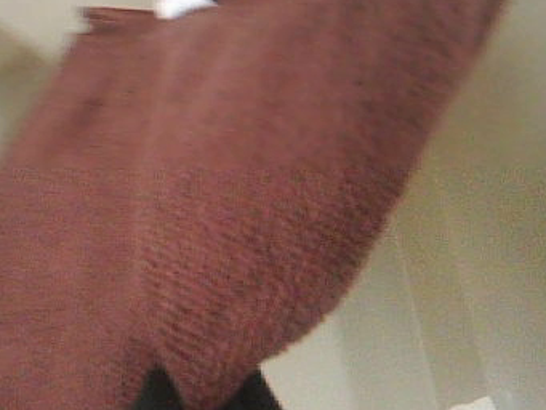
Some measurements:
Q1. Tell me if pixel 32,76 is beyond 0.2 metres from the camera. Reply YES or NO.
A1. YES.

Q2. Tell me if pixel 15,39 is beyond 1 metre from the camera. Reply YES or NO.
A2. NO.

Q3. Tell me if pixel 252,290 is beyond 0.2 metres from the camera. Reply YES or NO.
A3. NO.

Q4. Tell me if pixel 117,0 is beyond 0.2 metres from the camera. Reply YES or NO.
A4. YES.

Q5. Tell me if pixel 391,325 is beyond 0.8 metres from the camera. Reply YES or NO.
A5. NO.

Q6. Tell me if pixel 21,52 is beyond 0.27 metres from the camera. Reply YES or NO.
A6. YES.

